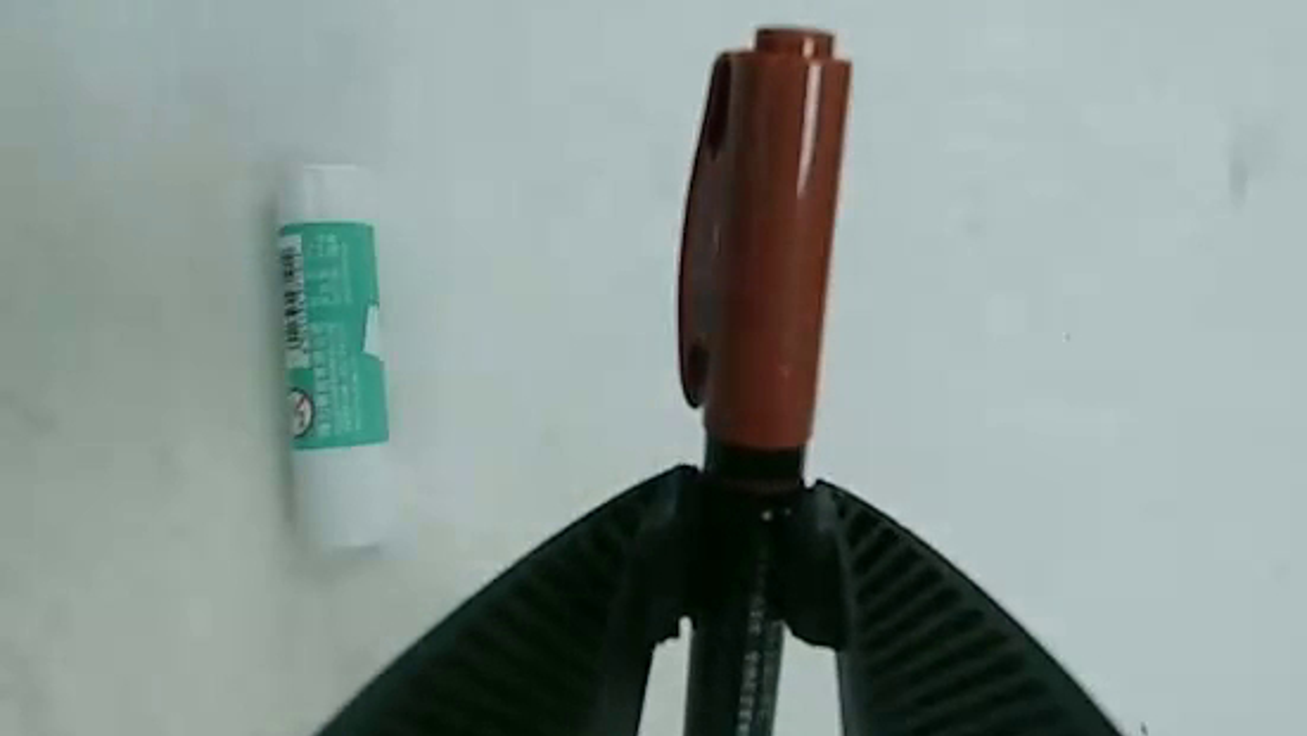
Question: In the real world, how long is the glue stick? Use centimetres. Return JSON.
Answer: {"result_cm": 9.0}

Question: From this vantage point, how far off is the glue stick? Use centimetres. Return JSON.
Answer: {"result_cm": 25.2}

